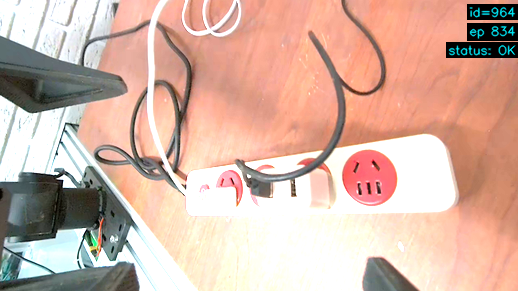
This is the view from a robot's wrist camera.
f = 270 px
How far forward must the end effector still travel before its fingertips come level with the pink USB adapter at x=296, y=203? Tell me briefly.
About 79 millimeters, forward only.
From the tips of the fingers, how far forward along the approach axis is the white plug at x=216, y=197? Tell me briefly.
About 138 millimeters along the axis.
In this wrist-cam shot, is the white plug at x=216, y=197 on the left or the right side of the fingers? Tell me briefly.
Left, judging by the image.
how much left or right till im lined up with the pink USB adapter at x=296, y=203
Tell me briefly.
Looks like 28 millimeters right.
